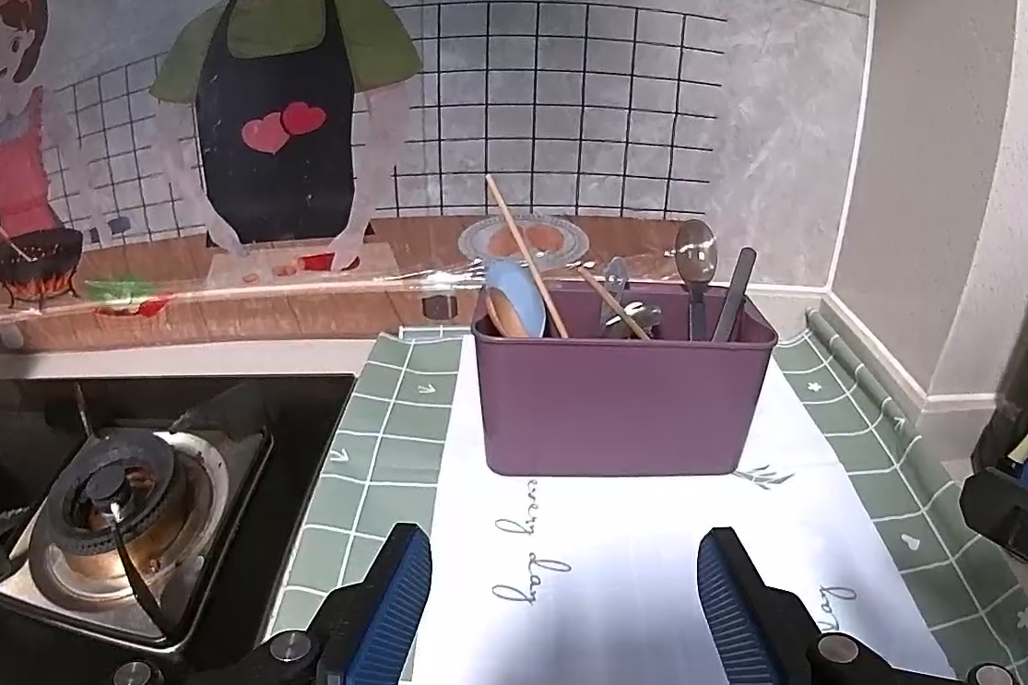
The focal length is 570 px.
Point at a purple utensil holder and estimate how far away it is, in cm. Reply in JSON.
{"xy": [593, 406], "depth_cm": 35.1}
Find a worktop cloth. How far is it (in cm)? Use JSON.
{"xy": [393, 447], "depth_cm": 39.7}
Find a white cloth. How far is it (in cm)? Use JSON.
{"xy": [561, 634], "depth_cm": 28.3}
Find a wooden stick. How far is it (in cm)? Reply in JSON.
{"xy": [623, 314], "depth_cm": 37.9}
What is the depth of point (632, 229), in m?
0.505
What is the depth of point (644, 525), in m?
0.350
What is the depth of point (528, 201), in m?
0.487
